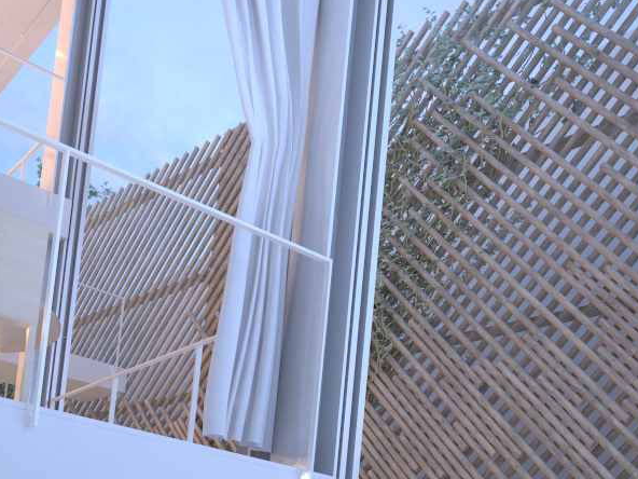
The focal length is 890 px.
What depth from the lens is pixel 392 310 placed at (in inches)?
178

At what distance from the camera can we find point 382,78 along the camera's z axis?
2.51 meters

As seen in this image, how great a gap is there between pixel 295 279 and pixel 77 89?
2268mm

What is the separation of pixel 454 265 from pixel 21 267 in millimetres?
4700

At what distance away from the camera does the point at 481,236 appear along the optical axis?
14.3ft

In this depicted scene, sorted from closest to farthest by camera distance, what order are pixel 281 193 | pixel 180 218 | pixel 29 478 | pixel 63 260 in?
pixel 29 478
pixel 281 193
pixel 63 260
pixel 180 218

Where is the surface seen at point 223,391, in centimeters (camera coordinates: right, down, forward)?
(-21, 33, 202)

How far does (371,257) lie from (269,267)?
0.25 metres

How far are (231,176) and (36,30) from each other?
1.64 m

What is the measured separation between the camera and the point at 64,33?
4.25 metres

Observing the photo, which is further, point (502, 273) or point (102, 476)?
point (502, 273)

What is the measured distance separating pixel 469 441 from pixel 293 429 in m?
1.98

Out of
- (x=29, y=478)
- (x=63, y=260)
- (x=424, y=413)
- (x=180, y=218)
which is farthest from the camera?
(x=180, y=218)

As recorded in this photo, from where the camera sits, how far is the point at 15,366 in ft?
18.6

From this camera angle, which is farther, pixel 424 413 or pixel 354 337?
pixel 424 413

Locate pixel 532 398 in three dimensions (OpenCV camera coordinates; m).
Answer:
(0.89, 0.64, 3.75)

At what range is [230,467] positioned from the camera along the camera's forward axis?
186cm

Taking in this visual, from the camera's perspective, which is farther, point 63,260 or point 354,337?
point 63,260

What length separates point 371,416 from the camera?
4.45 metres

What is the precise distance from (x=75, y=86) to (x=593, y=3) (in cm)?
224

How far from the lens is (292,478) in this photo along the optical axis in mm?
1956

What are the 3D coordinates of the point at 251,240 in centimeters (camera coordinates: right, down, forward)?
(-16, 0, 224)

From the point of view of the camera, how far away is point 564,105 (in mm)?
4331
